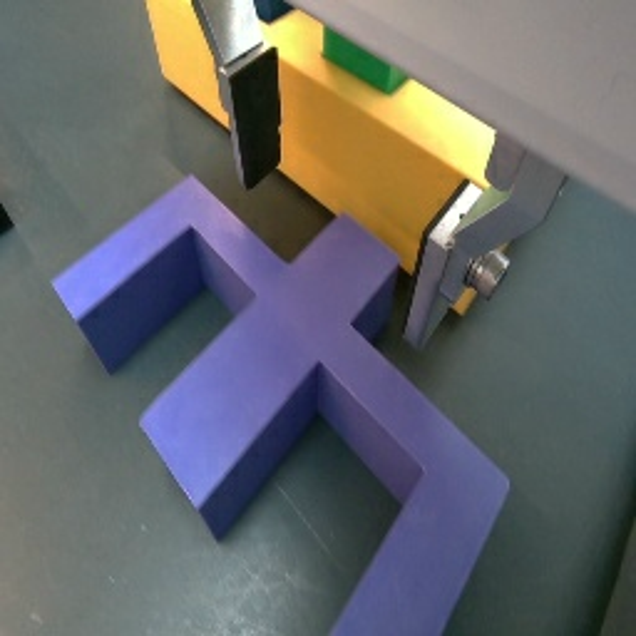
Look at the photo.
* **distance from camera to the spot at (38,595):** 5.0 inches
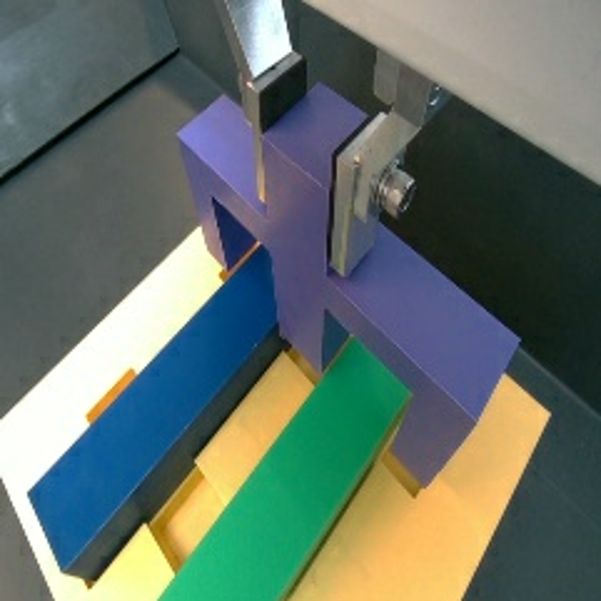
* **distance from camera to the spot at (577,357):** 10.5 inches
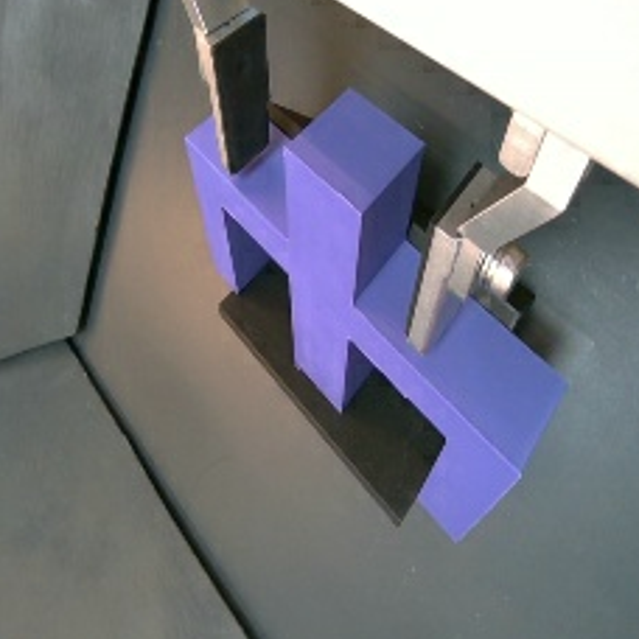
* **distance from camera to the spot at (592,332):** 6.9 inches
